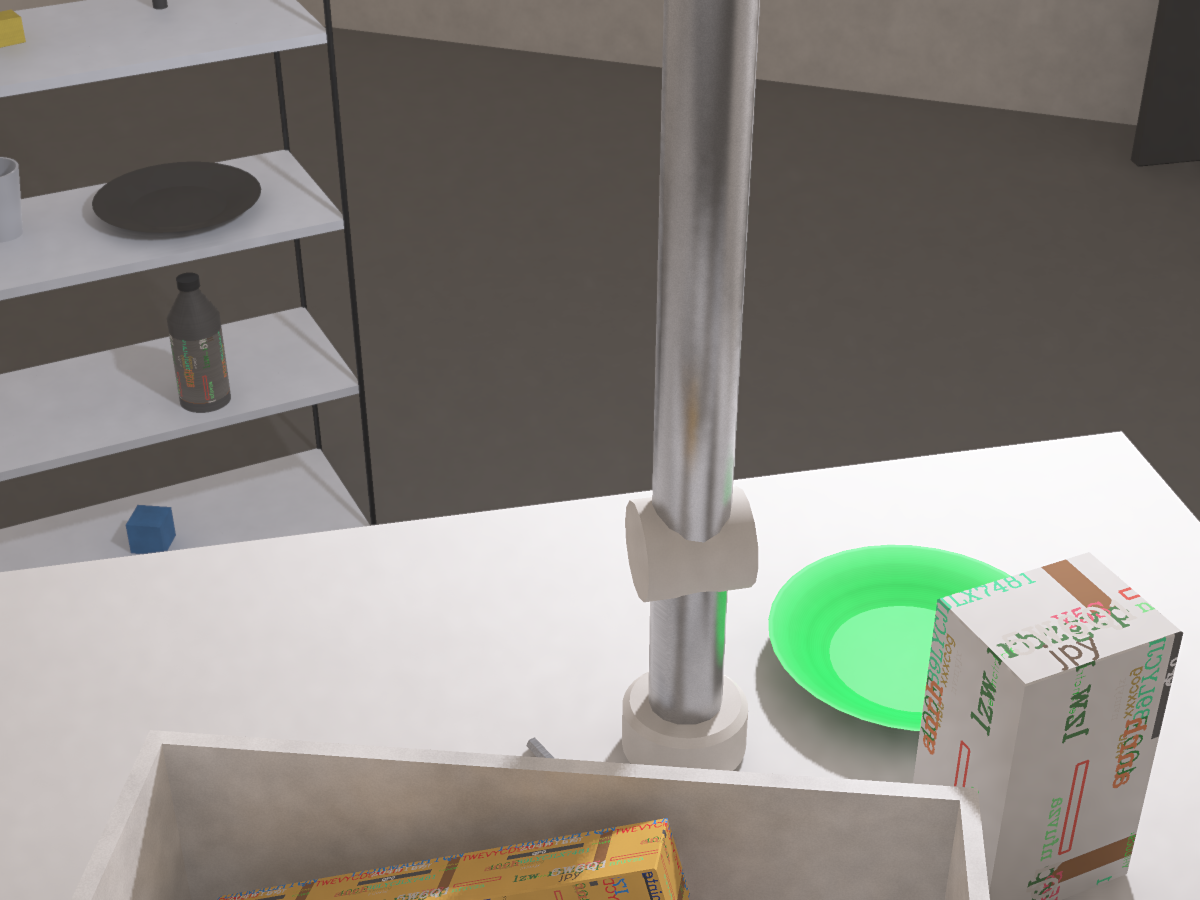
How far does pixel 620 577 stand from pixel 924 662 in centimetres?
19.9

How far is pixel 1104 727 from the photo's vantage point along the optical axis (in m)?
0.819

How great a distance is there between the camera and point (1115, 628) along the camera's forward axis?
80.9 centimetres

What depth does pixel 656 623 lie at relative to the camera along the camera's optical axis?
913 mm

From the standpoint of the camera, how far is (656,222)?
11.399ft

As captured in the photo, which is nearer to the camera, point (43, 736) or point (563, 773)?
point (563, 773)

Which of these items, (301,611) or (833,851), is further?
(301,611)

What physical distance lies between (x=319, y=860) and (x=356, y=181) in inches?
115.20

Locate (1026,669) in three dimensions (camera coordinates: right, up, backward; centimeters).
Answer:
(19.2, -9.9, -78.5)

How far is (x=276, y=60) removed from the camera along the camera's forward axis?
95.01 inches

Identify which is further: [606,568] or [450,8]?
[450,8]

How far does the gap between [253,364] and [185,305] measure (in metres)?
0.202

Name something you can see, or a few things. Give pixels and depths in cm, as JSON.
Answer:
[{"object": "box", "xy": [1049, 720], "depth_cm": 79.7}]

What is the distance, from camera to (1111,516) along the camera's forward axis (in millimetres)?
1159

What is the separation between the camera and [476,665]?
103.4 centimetres

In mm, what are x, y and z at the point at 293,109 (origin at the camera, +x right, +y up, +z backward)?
(-696, 773, -3963)

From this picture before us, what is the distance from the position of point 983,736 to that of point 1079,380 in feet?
7.385

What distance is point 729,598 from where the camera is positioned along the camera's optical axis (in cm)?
108.7
